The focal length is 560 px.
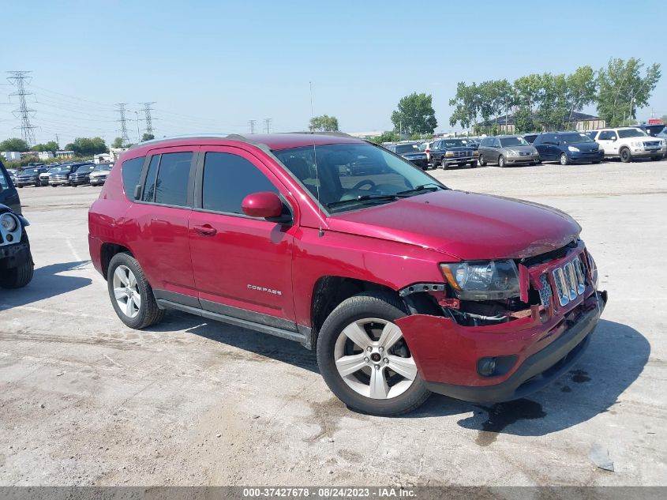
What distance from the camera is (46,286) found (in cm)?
809

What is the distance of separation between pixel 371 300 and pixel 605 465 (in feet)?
5.13

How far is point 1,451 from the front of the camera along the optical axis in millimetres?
3551

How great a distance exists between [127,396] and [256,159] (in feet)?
6.67

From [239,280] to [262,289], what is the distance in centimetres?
25

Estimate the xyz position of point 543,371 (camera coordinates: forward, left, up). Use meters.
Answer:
(3.38, -1.26, -0.73)

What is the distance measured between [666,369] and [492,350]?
6.20 feet

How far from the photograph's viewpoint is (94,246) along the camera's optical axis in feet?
19.7

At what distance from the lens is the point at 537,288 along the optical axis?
3.27 m

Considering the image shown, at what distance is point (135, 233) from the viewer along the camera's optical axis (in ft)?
17.3

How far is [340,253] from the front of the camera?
142 inches

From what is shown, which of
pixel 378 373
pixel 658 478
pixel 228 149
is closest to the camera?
pixel 658 478

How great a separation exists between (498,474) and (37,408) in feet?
10.6

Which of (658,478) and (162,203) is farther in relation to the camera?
(162,203)

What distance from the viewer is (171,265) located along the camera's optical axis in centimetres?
495

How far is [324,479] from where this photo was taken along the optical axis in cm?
306

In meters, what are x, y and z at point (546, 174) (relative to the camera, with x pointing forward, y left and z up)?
(23.03, -8.74, 3.11)

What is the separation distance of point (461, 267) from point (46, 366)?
3.78 metres

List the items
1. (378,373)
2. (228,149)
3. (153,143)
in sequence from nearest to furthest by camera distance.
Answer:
1. (378,373)
2. (228,149)
3. (153,143)

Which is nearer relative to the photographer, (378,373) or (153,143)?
(378,373)

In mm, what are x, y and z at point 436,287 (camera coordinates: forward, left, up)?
(3227, -594, -218)

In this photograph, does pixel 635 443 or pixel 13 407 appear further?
pixel 13 407

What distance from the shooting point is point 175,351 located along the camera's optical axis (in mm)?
5125
